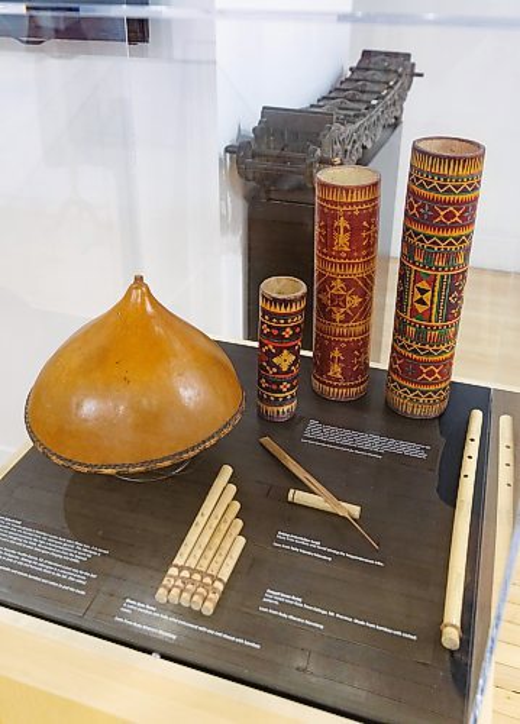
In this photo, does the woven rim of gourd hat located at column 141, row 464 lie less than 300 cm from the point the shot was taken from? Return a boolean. true
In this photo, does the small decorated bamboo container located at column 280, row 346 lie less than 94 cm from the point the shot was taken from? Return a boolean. false
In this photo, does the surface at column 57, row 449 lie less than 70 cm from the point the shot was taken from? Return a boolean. false
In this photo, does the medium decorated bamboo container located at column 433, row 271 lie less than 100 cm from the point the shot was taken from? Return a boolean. false
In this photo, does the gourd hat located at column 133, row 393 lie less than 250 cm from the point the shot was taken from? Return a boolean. true
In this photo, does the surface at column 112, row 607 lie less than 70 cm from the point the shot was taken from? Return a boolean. false
